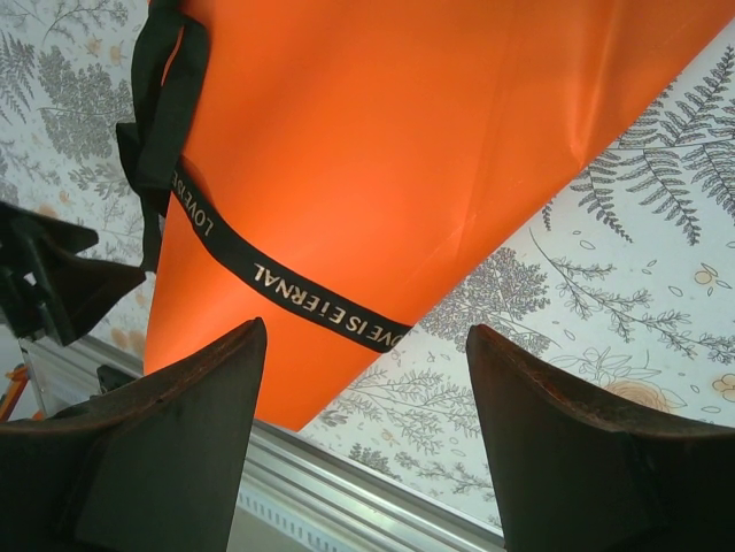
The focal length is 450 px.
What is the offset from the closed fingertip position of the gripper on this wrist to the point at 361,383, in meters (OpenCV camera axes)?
(-0.006, 0.073, 0.232)

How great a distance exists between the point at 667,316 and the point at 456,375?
0.462ft

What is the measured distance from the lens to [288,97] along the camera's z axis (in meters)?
0.26

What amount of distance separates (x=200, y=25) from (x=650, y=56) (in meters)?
0.24

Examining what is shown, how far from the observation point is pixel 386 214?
0.26 meters

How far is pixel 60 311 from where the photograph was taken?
307 mm

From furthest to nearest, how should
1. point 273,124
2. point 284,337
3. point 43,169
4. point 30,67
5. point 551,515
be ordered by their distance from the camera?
point 43,169 > point 30,67 > point 284,337 > point 273,124 > point 551,515

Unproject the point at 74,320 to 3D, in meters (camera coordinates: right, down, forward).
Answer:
(-0.216, 0.034, 0.327)

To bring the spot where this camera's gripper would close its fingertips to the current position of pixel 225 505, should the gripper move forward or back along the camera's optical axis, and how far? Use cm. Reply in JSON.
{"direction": "back", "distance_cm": 3.9}

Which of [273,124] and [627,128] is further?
[273,124]

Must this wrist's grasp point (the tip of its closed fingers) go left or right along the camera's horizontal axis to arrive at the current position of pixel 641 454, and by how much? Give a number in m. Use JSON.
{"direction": "right", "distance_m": 0.035}

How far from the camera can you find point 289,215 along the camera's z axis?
0.27 m

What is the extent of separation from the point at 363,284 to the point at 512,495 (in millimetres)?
186

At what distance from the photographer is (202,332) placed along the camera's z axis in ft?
1.02

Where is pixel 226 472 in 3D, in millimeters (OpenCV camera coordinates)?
(-35, 49, 111)

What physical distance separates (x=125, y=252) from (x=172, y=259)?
196mm

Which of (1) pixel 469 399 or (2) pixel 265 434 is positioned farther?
(2) pixel 265 434

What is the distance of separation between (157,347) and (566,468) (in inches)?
12.56

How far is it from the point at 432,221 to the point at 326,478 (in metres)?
0.32

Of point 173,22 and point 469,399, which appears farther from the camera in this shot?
point 469,399

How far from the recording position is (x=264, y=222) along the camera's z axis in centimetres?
27.3

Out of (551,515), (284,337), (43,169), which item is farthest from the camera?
(43,169)

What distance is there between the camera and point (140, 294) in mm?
493

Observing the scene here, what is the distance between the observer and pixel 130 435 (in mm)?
67

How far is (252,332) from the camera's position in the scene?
13.3 centimetres

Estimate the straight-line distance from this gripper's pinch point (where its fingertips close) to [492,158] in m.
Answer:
0.13

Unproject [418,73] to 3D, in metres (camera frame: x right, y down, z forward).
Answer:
(0.024, -0.101, 0.226)
